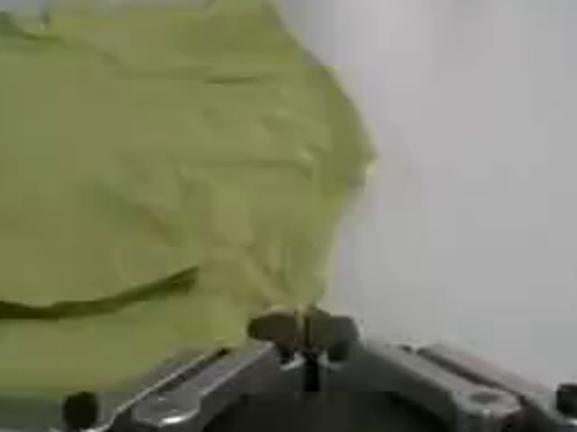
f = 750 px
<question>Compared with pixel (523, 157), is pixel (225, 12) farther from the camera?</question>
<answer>Yes</answer>
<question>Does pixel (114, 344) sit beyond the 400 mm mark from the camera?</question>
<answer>No</answer>
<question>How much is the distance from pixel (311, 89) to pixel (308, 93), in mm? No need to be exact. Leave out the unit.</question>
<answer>6</answer>
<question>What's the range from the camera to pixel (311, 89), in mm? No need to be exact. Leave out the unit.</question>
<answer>409</answer>
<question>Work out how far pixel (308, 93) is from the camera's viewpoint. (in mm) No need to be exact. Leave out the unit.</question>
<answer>404</answer>
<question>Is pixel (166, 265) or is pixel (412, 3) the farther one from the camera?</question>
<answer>pixel (412, 3)</answer>
